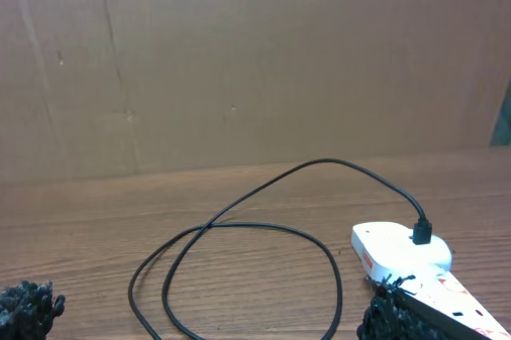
is the robot's hand on the left or right of the white multi-outlet power strip in this shot?
Options: left | right
left
Hey, is the black plug at most 140 mm away from the gripper's fingertips if you measure in a straight line?
Options: Yes | No
No
If the gripper were moved 79 mm forward, would its fingertips pass beyond the white multi-outlet power strip?
Options: Yes | No
No
